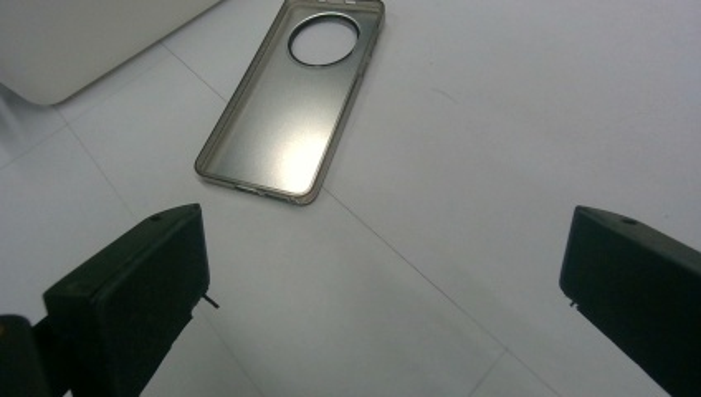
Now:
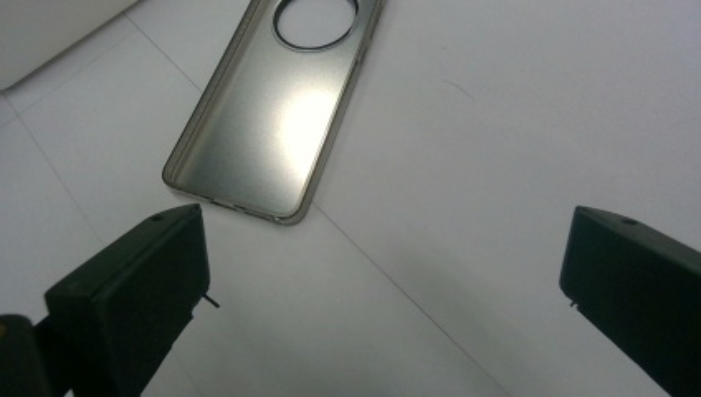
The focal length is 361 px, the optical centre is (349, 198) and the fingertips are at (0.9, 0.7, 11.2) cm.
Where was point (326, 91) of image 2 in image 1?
[332, 98]
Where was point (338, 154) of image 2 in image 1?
[344, 148]
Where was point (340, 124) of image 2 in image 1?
[345, 124]
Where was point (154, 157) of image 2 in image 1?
[185, 155]
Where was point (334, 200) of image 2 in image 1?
[342, 185]
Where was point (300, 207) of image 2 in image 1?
[312, 188]
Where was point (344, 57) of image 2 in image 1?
[348, 71]
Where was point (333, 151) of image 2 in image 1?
[340, 145]
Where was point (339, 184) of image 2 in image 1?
[345, 171]
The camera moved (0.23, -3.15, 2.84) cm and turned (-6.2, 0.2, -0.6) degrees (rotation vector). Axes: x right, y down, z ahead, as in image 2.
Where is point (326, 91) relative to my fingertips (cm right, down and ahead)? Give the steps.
In image 1: (332, 98)
Lens distortion: small
With the camera's turn undone = (332, 98) rotated by (6.2, -0.2, 0.6) degrees = (331, 54)
Shift in y = 54 − 91 = -37 px
Pixels from centre = 54 − 198 = -144 px
Depth = (focal length × move down − pixels from centre × move ahead) ÷ shift = (361 × (-3.15) − (-144) × 2.84) ÷ (-37) = (-1137.15 − (-408.96)) ÷ (-37) = -728.19 ÷ (-37) = 19.7 cm
Right of the camera = (x − centre x) × depth ÷ focal length = (326 − 349) × 19.7 ÷ 361 = -1.3 cm
Down from the camera = (y − centre y) × depth ÷ focal length = (91 − 198) × 19.7 ÷ 361 = -5.8 cm
Offset = (right, down, depth) − fingertips = (-1.3, -5.8, 19.7) − (0.9, 0.7, 11.2) = (-2.2, -6.5, 8.5) cm
Between the fingers? no
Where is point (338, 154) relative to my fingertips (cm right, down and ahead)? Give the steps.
In image 1: (344, 148)
Lens distortion: small
With the camera's turn undone = (344, 148) rotated by (6.2, -0.2, 0.6) degrees = (343, 107)
Shift in y = 107 − 154 = -47 px
Pixels from centre = 107 − 198 = -91 px
Depth = (focal length × move down − pixels from centre × move ahead) ÷ shift = (361 × (-3.15) − (-91) × 2.84) ÷ (-47) = (-1137.15 − (-258.44)) ÷ (-47) = -878.71 ÷ (-47) = 18.7 cm
Right of the camera = (x − centre x) × depth ÷ focal length = (338 − 349) × 18.7 ÷ 361 = -0.6 cm
Down from the camera = (y − centre y) × depth ÷ focal length = (154 − 198) × 18.7 ÷ 361 = -2.3 cm
Offset = (right, down, depth) − fingertips = (-0.6, -2.3, 18.7) − (0.9, 0.7, 11.2) = (-1.5, -3.0, 7.5) cm
Between the fingers? no
